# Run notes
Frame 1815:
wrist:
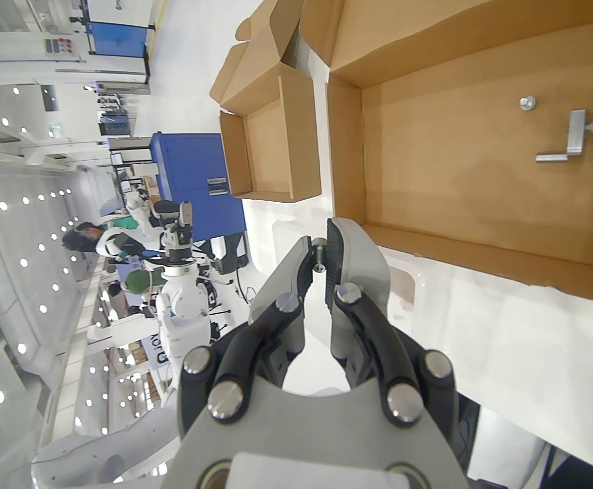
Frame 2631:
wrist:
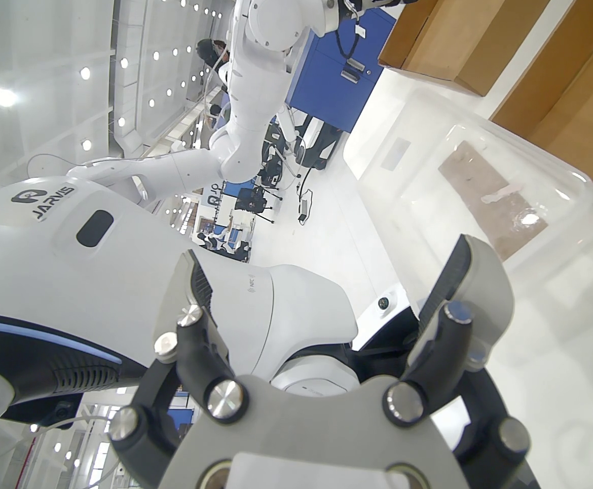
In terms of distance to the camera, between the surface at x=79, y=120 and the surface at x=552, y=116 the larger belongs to the surface at x=79, y=120.
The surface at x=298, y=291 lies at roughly 46.0 centimetres from the camera.
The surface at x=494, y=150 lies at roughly 31.0 centimetres from the camera.
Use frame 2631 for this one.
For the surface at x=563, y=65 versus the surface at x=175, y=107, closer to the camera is the surface at x=563, y=65.
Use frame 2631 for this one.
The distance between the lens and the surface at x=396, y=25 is 50.0 centimetres.
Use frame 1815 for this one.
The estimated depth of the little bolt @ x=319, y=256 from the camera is 12.3 centimetres.
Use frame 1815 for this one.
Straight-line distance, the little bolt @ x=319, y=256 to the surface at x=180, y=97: 441.7 centimetres.
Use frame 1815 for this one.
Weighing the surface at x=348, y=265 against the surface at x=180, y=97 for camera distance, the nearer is the surface at x=348, y=265.
